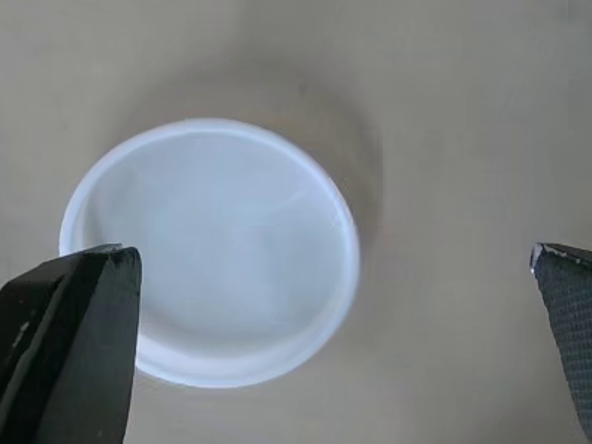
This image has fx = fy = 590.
how far past pixel x=426, y=14 is pixel x=384, y=410, depth-wise
Use mm. Leave out the unit.
41
the depth at the lid near x=211, y=245? Use mm. Leave out the unit.
146
Estimate, in the real 3D scene, the distance from pixel x=308, y=344 to the lid near x=211, y=245. Use mm. Leave out the unit.
36
Give me the depth of pixel x=308, y=344. Use mm. Leave out the unit.
153
How much distance separates the camera from pixel x=431, y=150? Use mm. Leave out the unit.
147
Does the gap between the lens and pixel x=87, y=195 exceed 60 millimetres?
Yes.
Looking at this photo, what's the depth of pixel x=256, y=381? Use mm. Leave out the unit.
160
Depth reading at pixel x=153, y=105? Use mm. Leave out the unit.
138
